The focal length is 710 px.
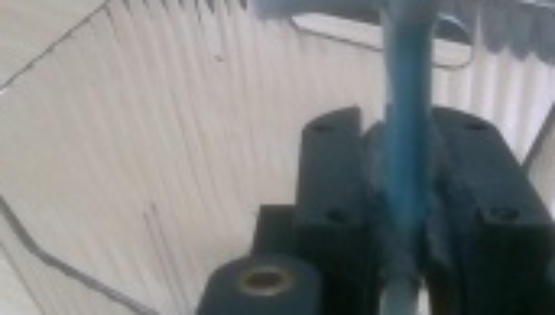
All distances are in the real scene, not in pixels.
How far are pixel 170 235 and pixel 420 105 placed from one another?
144 mm

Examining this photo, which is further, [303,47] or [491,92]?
[303,47]

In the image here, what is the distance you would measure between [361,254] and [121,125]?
0.120 meters

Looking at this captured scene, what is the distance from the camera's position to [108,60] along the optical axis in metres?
0.176

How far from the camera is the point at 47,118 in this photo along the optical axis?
164 millimetres

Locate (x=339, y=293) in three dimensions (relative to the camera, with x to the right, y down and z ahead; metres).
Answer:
(0.007, 0.015, 0.078)

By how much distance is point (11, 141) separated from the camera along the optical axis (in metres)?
0.157

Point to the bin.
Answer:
[50, 170]

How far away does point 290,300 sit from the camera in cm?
6.8

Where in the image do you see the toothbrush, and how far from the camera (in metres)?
(407, 121), 0.083 metres

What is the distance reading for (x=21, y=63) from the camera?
0.369 metres

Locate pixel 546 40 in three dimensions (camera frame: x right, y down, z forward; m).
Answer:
(0.057, -0.025, 0.143)

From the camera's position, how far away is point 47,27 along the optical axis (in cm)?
39.7

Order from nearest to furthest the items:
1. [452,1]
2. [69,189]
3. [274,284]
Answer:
[274,284] < [452,1] < [69,189]

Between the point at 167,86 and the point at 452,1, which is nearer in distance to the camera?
the point at 452,1

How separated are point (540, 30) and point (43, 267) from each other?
0.369 feet

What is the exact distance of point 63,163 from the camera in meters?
0.171

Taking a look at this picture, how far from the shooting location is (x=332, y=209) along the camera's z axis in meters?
0.079
